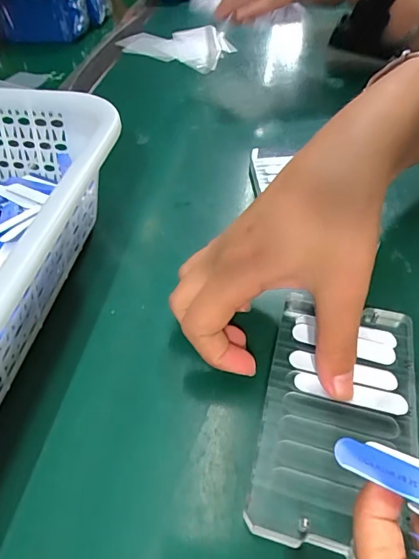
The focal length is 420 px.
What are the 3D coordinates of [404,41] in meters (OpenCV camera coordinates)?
(0.192, -0.235, 0.415)

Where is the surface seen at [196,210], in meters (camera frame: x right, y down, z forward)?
(-0.010, -0.054, 0.326)

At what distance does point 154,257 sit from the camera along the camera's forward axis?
0.30 metres

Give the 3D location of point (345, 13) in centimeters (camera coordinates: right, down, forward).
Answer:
(14.9, -29.2, 45.6)

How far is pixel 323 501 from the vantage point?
18.2cm

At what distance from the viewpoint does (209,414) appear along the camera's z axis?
0.718 feet

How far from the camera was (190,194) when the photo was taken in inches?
13.26

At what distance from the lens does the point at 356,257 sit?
18.5cm

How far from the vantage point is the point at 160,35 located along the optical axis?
1.809 ft

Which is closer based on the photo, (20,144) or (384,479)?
(384,479)

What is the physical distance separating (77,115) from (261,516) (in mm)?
255

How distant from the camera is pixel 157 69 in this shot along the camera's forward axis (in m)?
0.49

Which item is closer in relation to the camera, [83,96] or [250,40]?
[83,96]

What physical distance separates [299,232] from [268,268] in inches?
0.82

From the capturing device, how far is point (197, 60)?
500 mm

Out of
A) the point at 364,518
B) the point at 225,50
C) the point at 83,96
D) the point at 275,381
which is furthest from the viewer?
the point at 225,50

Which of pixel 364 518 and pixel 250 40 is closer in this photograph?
pixel 364 518

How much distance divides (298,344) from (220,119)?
270 millimetres

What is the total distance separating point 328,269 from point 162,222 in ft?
0.53

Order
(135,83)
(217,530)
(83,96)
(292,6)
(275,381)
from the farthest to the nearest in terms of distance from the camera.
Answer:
(135,83) > (292,6) > (83,96) > (275,381) > (217,530)

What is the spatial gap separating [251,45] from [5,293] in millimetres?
487

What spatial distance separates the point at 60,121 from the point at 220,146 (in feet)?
0.48

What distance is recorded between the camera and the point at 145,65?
504 mm
